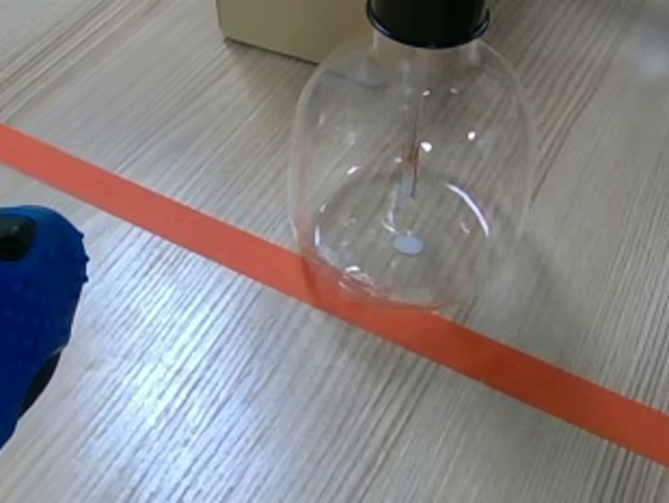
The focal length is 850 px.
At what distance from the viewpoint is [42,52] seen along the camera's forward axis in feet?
1.437

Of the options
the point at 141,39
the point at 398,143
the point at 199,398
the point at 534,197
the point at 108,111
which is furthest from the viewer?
the point at 141,39

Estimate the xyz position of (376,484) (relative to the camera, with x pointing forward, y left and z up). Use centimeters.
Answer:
(29.2, -1.4, -7.9)

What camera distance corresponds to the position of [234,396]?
12.36 inches

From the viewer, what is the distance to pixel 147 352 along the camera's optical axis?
0.326 metres

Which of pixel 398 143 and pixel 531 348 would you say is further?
pixel 531 348

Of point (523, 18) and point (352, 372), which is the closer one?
point (352, 372)

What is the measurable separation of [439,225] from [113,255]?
0.138 metres

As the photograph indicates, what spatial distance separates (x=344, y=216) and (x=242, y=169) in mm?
88

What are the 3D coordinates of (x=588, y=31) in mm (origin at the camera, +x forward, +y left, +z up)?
(447, -136, 118)

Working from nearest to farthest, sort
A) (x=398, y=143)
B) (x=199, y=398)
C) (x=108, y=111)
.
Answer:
1. (x=398, y=143)
2. (x=199, y=398)
3. (x=108, y=111)

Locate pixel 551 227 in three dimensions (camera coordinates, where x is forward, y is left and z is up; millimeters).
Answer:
(362, -93, 10)

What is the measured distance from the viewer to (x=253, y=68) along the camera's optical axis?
43.0 cm

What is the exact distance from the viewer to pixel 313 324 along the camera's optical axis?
1.092 feet

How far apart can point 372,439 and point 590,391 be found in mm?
83

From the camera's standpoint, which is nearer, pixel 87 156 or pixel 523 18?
pixel 87 156

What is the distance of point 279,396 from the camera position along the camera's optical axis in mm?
314

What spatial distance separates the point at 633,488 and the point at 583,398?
1.43 inches

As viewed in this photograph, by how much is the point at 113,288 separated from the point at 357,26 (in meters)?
0.169

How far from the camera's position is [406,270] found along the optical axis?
322 mm

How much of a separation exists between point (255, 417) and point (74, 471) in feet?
0.211

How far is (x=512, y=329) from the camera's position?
0.330 meters

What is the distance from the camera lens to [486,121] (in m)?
0.290
